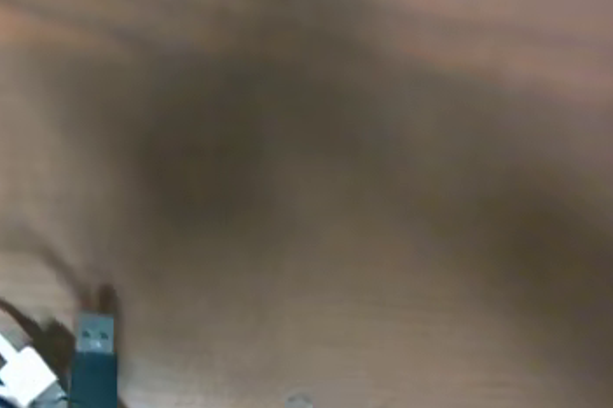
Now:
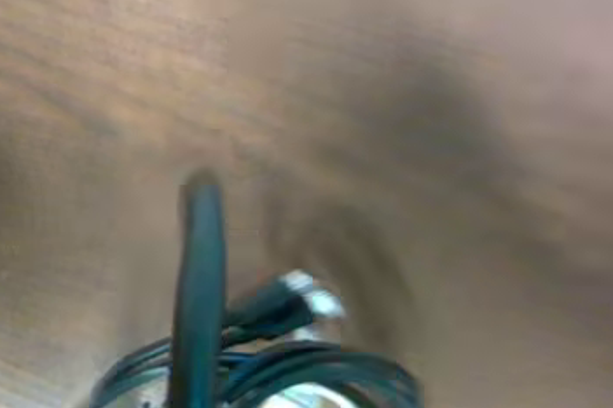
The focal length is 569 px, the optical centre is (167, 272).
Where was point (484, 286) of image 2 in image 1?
[217, 131]
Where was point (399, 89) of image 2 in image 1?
out of view
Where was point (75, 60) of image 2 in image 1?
out of view
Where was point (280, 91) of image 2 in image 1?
out of view
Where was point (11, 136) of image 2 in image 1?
out of view
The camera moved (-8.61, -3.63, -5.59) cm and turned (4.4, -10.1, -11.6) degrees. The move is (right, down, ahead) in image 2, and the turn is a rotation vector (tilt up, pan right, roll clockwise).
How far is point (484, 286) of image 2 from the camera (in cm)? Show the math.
Same point in image 1: (217, 131)
Lens distortion: small
Corrected for the turn = (217, 131) rotated by (-4.4, 10.1, 11.6) degrees = (342, 196)
Parallax in x = 342 - 484 = -142 px
Pixels from centre = 342 - 167 = 175 px
Depth = (focal length × move right - pixels from centre × move ahead) / parallax = (569 × (-8.61) - 175 × (-5.59)) / (-142) = (-4899.09 - (-978.25)) / (-142) = -3920.84 / (-142) = 27.6 cm
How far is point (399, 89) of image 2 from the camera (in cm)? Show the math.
Same point in image 1: out of view, so can't triangulate
Depth ≈ 29.2 cm
